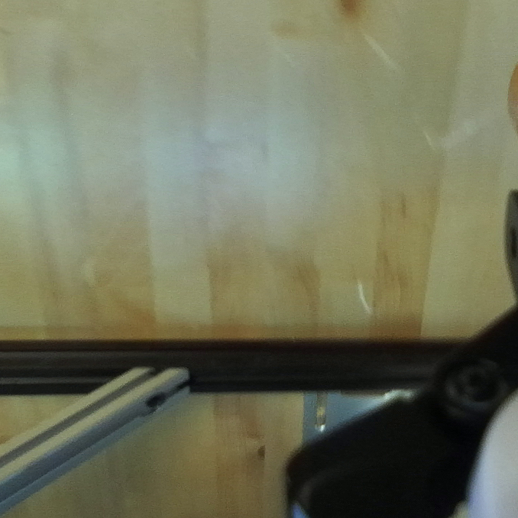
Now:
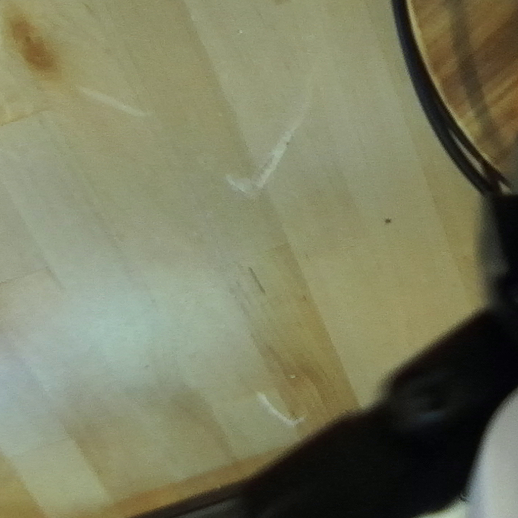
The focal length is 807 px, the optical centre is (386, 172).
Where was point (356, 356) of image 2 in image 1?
[439, 280]
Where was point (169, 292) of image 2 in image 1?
[339, 193]
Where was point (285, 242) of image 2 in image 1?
[437, 188]
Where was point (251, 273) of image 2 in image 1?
[402, 200]
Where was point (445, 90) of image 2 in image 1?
out of view
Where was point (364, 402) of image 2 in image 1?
[424, 313]
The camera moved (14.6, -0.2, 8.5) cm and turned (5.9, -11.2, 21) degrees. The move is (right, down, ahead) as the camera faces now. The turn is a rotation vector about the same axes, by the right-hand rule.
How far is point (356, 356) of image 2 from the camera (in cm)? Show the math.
Same point in image 1: (439, 280)
Lens distortion: small
Without the rotation = (439, 280) rotated by (-5.9, 11.2, -21) degrees = (654, 313)
Shift in x = 654 - 356 = 298 px
Pixels from centre = 654 - 386 = 268 px
Depth = (focal length * move right - pixels from centre * move ahead) / shift = (807 * 14.6 - 268 * 8.5) / 298 = (11782.2 - 2278) / 298 = 9504.2 / 298 = 31.9 cm
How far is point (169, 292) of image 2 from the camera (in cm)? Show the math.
Same point in image 1: (339, 193)
Lens distortion: small
Without the rotation = (339, 193) rotated by (-5.9, 11.2, -21) degrees = (521, 262)
Shift in x = 521 - 169 = 352 px
Pixels from centre = 521 - 386 = 135 px
Depth = (focal length * move right - pixels from centre * move ahead) / shift = (807 * 14.6 - 135 * 8.5) / 352 = (11782.2 - 1147.5) / 352 = 10634.7 / 352 = 30.2 cm
